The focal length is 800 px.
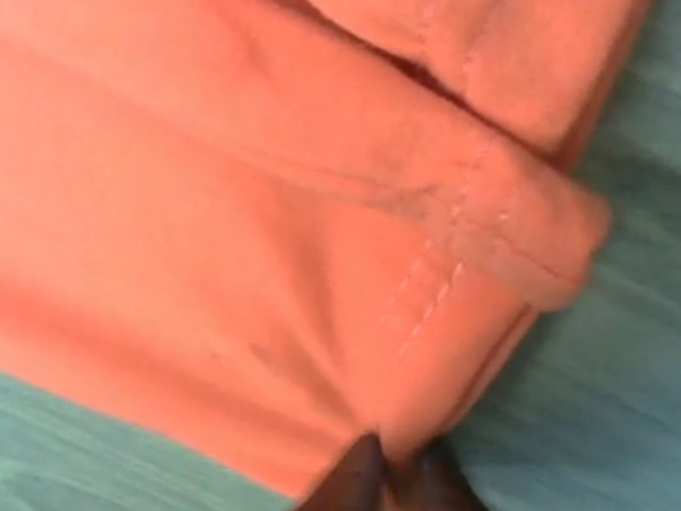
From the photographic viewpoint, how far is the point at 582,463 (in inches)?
5.33

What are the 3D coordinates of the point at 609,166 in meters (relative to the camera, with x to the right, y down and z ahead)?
(0.037, -0.012, 0.109)

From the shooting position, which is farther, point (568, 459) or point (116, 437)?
point (116, 437)

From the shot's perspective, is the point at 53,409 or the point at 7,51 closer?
the point at 7,51

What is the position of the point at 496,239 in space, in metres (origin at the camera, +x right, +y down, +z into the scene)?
(0.022, -0.002, 0.111)

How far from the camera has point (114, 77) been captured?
13.0 cm

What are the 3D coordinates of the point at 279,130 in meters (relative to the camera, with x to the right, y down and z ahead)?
(-0.009, -0.018, 0.121)

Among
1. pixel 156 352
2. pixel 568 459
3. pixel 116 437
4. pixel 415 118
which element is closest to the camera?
pixel 415 118

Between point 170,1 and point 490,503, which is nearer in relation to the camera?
point 170,1

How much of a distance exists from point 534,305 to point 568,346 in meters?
0.014

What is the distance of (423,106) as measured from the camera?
0.111 m

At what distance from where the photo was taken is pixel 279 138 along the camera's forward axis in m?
0.121

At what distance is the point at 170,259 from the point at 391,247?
0.042 metres

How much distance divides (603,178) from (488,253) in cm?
1.9

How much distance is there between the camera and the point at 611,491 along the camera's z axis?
0.447 feet

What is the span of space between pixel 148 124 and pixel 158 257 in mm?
25

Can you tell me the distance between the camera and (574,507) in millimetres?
141

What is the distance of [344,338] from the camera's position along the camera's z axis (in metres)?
0.138

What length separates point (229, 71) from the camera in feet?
0.395

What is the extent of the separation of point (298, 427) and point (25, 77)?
76 mm

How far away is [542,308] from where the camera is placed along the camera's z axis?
0.116 metres

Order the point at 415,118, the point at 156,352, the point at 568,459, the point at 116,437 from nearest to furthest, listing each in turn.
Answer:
the point at 415,118 → the point at 568,459 → the point at 156,352 → the point at 116,437
